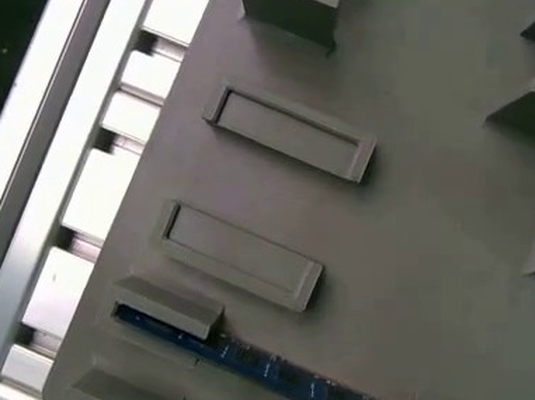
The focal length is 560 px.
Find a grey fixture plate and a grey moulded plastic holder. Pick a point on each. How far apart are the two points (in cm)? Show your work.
Grey fixture plate: pixel (426, 303), depth ≈ 19.7 cm
Grey moulded plastic holder: pixel (266, 118), depth ≈ 19.0 cm
Gap across the image ≈ 8.5 cm
Depth gap = 19.7 - 19.0 = 0.7 cm
Total distance = √(gap across the image² + depth gap²) = √(8.5² + 0.7²) = 8.5 cm
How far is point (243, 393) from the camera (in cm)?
19.9
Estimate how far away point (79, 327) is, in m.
0.201
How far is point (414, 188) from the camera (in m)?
0.197
